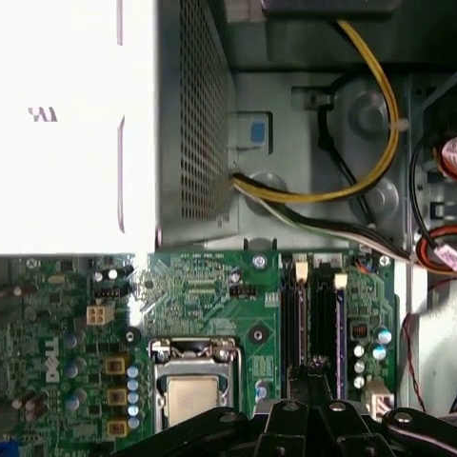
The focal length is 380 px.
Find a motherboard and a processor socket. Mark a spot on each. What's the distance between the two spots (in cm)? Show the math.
Motherboard: at (120, 347), depth ≈ 22.0 cm
Processor socket: at (196, 370), depth ≈ 21.5 cm
Gap across the image ≈ 4.8 cm
Depth gap = 22.0 - 21.5 = 0.5 cm
Distance = sqrt(gap across the image^2 + depth gap^2) = sqrt(4.8^2 + 0.5^2) = 4.8 cm
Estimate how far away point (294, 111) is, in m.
0.23
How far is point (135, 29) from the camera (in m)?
0.08
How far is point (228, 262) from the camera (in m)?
0.22
